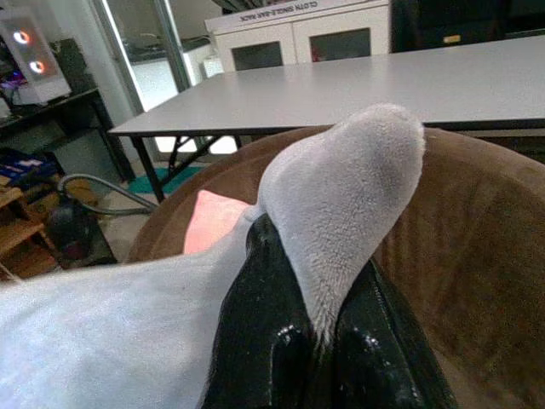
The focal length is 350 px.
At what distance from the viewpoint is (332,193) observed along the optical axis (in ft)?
0.221

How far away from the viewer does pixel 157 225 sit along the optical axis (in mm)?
699

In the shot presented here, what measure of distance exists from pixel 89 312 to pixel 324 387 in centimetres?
8.6

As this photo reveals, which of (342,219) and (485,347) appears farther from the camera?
(485,347)

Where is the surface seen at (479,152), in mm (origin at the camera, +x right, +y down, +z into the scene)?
(344, -83, 577)

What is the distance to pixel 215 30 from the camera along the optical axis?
1.425 metres

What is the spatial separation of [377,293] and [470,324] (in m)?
0.564

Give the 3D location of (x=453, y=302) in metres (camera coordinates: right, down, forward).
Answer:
(0.285, 0.159, 0.547)

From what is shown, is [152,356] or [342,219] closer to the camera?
[342,219]

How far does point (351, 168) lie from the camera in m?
0.068

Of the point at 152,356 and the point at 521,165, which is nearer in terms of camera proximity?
the point at 152,356

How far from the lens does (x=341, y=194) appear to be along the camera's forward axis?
6.7 cm

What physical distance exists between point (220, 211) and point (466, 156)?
432 millimetres

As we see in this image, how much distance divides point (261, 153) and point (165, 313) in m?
0.650

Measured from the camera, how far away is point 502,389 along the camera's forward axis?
0.473 m

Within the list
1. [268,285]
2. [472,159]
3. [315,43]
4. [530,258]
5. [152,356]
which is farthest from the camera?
[315,43]

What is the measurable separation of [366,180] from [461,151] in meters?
0.606

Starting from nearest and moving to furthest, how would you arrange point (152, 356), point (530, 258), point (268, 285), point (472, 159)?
point (268, 285) → point (152, 356) → point (530, 258) → point (472, 159)

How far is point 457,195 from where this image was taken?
21.70 inches

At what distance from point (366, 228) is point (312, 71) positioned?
125.6cm

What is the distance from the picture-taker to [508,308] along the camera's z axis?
471mm

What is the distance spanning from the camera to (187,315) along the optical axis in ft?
0.334

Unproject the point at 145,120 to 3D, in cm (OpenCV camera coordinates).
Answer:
(-41.4, -26.4, 111.4)
